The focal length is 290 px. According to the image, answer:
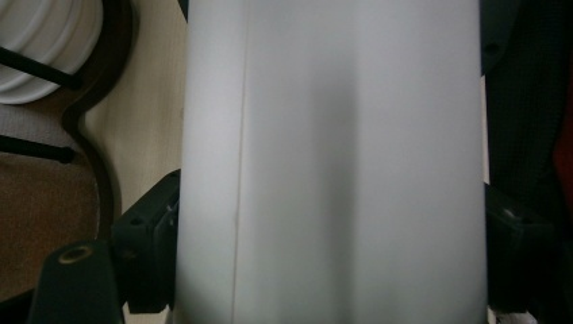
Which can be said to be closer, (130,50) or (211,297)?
(211,297)

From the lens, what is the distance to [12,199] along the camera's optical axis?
0.475 ft

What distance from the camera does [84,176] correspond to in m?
0.144

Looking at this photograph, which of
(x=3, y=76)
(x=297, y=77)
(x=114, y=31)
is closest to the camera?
(x=297, y=77)

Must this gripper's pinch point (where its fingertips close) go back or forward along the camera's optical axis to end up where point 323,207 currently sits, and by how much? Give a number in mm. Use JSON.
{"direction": "back", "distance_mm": 60}

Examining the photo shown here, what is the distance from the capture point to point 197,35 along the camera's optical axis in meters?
0.062

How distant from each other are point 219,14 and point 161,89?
0.370 feet

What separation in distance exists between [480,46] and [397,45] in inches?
0.94

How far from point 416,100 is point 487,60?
3.4 centimetres

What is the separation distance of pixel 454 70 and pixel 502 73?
0.474 feet

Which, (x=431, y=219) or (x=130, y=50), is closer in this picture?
(x=431, y=219)

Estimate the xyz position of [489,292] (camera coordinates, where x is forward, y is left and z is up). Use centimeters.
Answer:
(6.5, -4.6, -2.9)

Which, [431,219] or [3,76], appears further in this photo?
[3,76]

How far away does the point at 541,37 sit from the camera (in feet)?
0.549

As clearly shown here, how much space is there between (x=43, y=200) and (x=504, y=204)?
0.613ft

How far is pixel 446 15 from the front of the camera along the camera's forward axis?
56mm

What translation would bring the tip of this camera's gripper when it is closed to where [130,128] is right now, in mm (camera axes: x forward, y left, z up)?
(43, 93, 25)

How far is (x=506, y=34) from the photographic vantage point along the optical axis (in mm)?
64

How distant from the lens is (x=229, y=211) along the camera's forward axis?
0.056 meters

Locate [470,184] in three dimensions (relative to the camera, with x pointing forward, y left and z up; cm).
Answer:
(5.7, -3.6, -0.4)

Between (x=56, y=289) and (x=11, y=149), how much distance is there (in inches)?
3.93

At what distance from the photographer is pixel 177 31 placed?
16.0 cm

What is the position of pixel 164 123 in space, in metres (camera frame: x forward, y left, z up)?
(0.155, 0.065, 0.021)

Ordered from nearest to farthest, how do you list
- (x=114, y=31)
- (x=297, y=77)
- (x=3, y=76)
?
(x=297, y=77) < (x=3, y=76) < (x=114, y=31)

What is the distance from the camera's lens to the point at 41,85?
14.3 centimetres

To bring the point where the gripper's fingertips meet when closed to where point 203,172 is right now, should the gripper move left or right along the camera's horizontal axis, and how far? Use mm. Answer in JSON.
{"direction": "left", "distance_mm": 26}

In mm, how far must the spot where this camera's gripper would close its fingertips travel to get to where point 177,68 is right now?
100
